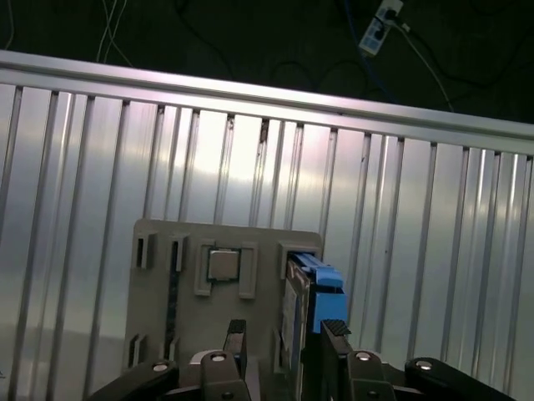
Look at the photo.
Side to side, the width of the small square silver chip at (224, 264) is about 3.1 centimetres.
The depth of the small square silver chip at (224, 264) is 35.5 centimetres.
